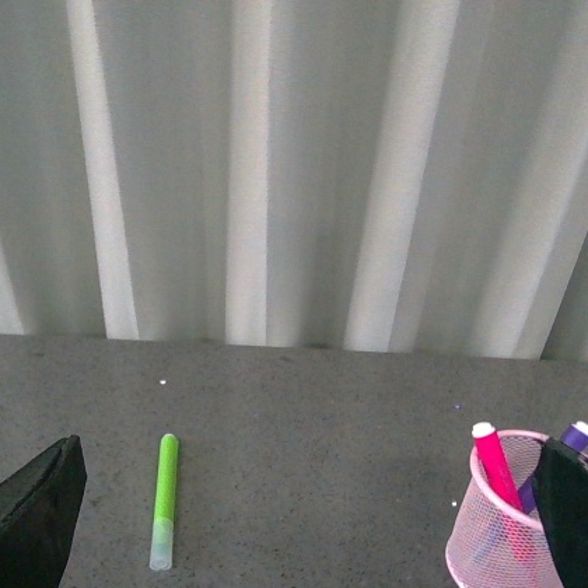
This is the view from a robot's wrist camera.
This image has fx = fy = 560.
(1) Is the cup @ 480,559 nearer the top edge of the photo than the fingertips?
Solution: no
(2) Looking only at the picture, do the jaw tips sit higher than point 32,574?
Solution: yes
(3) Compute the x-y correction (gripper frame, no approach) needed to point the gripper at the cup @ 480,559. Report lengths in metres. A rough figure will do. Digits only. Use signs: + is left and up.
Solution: (-0.15, -0.25)
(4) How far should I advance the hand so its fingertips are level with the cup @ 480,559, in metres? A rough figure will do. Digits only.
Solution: 0.18
